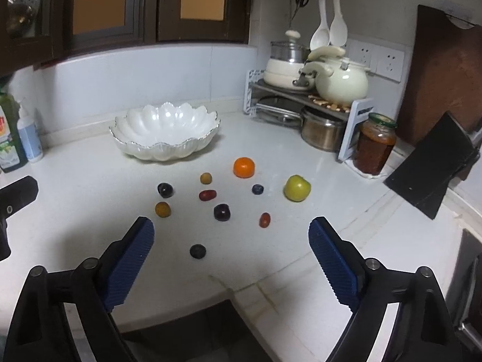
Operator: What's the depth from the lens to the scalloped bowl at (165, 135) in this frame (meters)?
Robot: 0.582 meters
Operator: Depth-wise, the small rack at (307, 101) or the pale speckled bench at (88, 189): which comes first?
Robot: The pale speckled bench
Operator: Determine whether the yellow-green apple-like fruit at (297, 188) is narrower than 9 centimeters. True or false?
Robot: True
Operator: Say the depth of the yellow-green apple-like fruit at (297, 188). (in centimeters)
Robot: 36.3 centimeters
